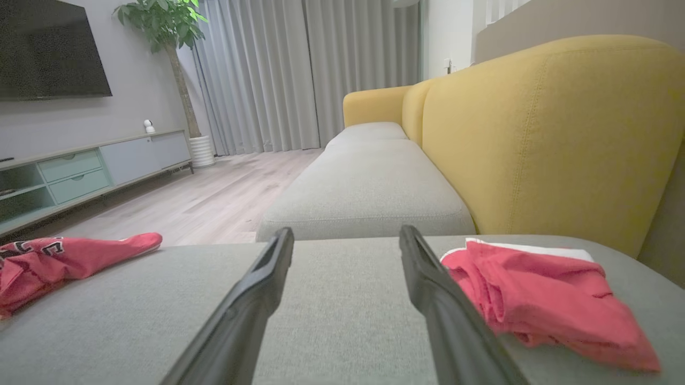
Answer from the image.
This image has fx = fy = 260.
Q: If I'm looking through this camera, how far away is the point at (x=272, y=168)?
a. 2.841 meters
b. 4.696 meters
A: a
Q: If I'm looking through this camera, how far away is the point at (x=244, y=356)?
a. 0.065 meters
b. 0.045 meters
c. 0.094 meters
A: a
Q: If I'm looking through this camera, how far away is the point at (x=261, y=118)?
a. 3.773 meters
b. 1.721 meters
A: a
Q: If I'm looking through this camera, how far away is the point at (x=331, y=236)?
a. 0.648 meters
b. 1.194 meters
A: a
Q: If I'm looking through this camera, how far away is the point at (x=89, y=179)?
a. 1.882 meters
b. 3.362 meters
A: a
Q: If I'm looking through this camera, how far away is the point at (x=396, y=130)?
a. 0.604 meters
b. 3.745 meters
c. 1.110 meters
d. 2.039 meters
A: d
